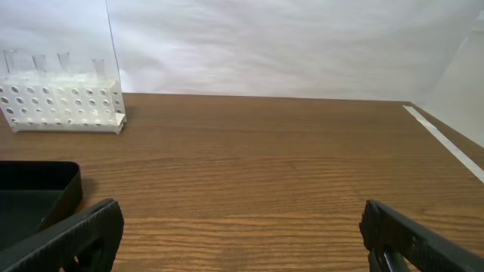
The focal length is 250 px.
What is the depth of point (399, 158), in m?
0.45
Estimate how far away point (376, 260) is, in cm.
8.7
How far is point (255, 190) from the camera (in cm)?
35.1
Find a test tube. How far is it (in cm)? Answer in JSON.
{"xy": [98, 63], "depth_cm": 51.4}
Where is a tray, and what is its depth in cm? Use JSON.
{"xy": [41, 189], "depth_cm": 31.5}
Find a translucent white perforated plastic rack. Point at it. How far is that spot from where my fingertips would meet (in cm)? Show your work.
Where the fingertips would meet: at (243, 211), depth: about 9.8 cm
Translucent white perforated plastic rack: at (72, 103), depth: about 40.8 cm
Forward = object depth - fingertip depth = 40.8 - 9.8 = 31.0 cm
Right of the fingertips: about -28.2 cm
Down from the fingertips: about -8.8 cm
Straight-line distance = sqrt(forward^2 + right^2 + down^2) = sqrt(31.0^2 + (-28.2)^2 + (-8.8)^2) = 42.8 cm
